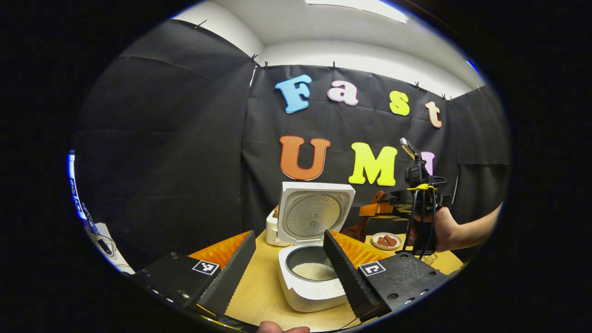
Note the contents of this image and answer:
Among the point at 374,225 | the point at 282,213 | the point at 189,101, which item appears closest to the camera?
the point at 282,213

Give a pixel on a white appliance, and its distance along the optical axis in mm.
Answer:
(273, 227), 578 mm

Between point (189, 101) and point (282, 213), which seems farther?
point (189, 101)

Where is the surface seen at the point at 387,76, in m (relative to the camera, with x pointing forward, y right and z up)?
(0.772, 0.741, 0.838)

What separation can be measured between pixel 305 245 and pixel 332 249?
385mm

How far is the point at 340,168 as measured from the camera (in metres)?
0.859

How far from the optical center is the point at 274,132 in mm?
890

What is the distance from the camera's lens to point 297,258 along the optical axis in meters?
0.398

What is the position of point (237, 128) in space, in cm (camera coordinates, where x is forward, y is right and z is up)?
(79.8, -34.5, 27.2)

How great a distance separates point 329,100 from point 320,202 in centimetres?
79.1

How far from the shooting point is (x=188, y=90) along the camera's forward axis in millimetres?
459

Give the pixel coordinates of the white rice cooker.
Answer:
(309, 291)

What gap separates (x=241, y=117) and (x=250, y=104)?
5.38 inches

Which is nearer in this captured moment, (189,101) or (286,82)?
(189,101)

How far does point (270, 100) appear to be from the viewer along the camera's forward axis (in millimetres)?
883

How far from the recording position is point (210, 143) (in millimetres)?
649

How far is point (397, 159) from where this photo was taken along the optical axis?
2.600ft

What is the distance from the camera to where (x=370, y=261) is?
0.247 ft

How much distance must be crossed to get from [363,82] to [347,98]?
228 mm
